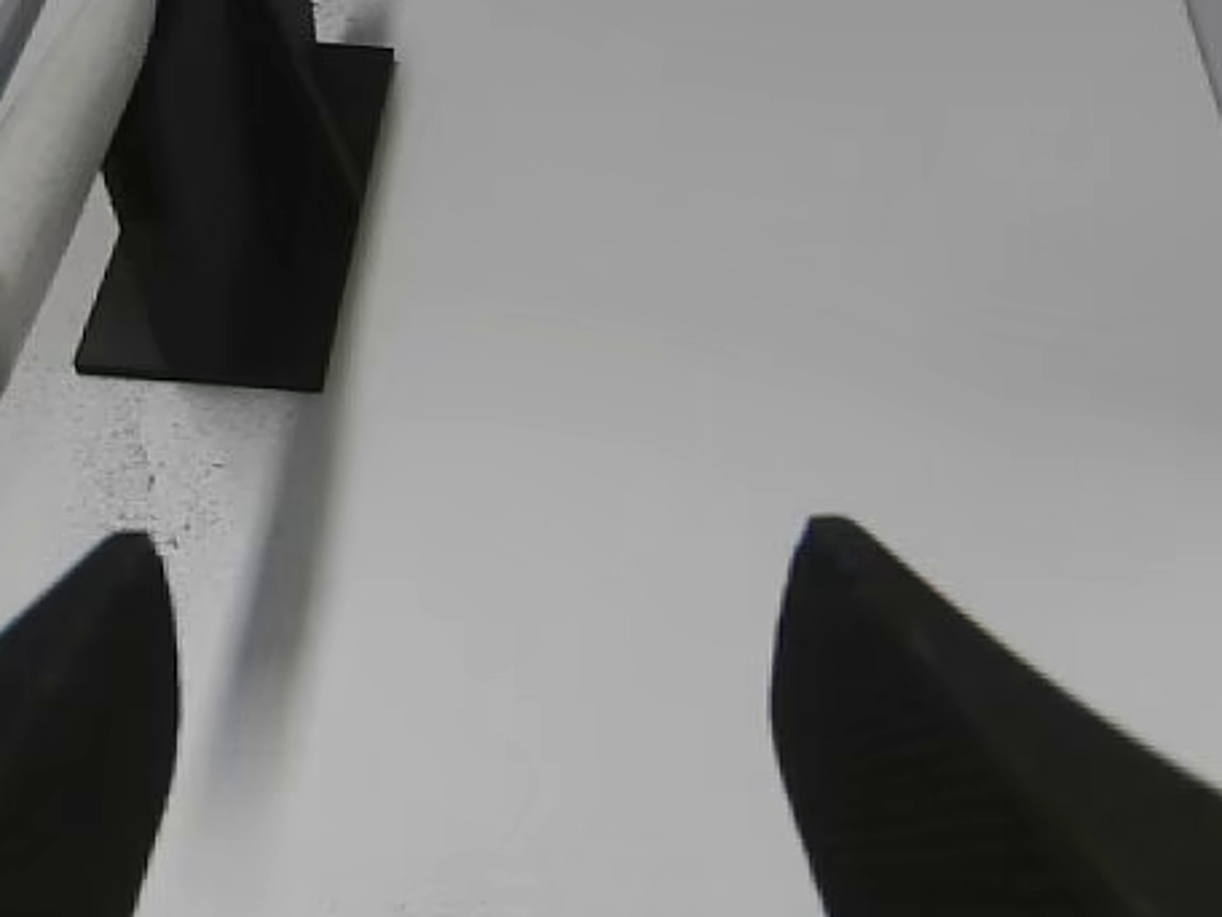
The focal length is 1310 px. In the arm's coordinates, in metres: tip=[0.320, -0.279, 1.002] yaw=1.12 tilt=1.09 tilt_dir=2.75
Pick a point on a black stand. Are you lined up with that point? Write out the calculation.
Black stand: pixel (242, 146)
Going straight down, the gripper lands: below the picture
Offset right in the picture: about -0.084 m
Offset up in the picture: about 0.240 m
Picture right, in the arm's axes = (cos(yaw), sin(yaw)) = (cos(1.12), sin(1.12)) = (0.436, 0.900)
Picture up, in the arm's axes = (-sin(yaw), cos(yaw)) = (-0.900, 0.436)
Move = offset right * picture right + offset up * picture up = -0.084 * (0.436, 0.900) + 0.240 * (-0.900, 0.436) = (-0.253, 0.029) m
Target = tip + move = (0.320, -0.279) + (-0.253, 0.029) = (0.067, -0.250) m
Length of the move = sqrt((-0.253)^2 + 0.029^2) = 0.255 m
Lined up (within 0.02 m)? 0.255 >= 0.02, so no
